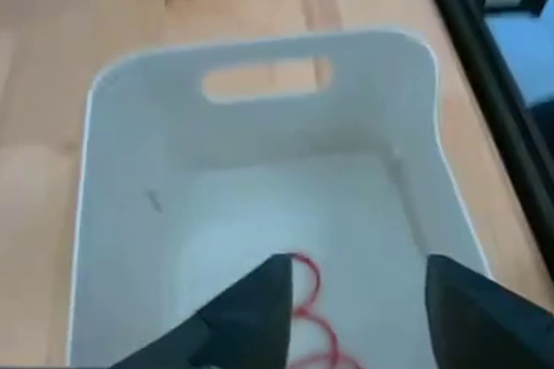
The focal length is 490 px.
(1) how much do we shift the wrist sideways to center the fingers on the pale whitish basket @ (x=264, y=56)
Tell me briefly.
Solution: My estimate is 3.1 cm left.
(2) At what distance from the camera does the pale whitish basket @ (x=264, y=56) appear? Tell me briefly.
Solution: About 20.4 cm.
(3) According to the camera on the gripper, do we move up or down to point at the pale whitish basket @ (x=264, y=56)? Tell me briefly.
Solution: In the picture, up.
